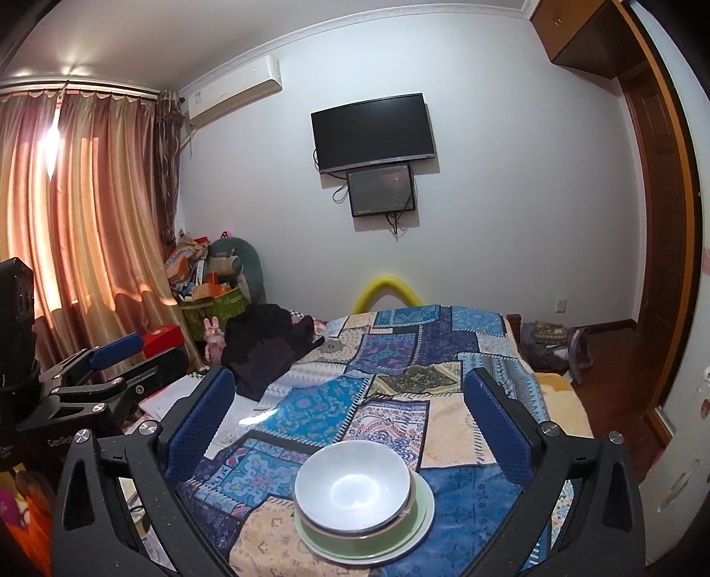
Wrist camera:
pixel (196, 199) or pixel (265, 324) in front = Pixel (265, 324)
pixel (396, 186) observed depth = 1.45 m
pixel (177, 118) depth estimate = 1.62 m
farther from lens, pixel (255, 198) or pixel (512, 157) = Pixel (255, 198)
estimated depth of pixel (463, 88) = 1.20 m
